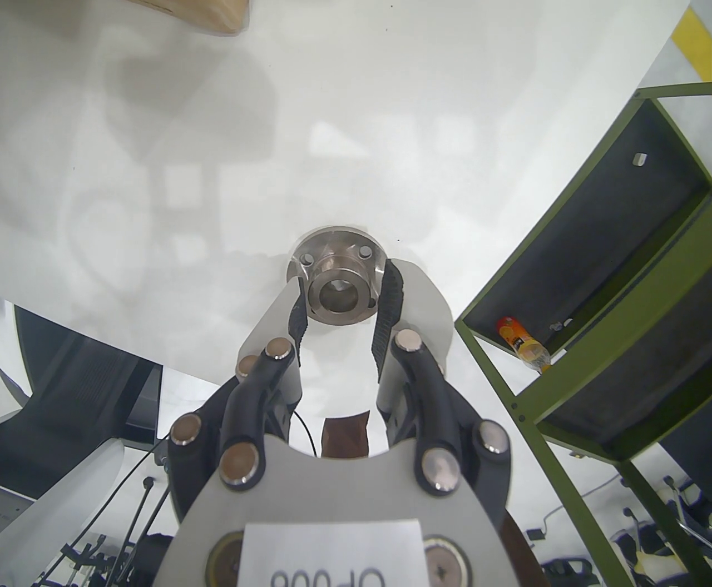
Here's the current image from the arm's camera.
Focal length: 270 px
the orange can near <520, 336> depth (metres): 0.689
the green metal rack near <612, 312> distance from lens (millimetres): 391
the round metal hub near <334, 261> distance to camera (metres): 0.126
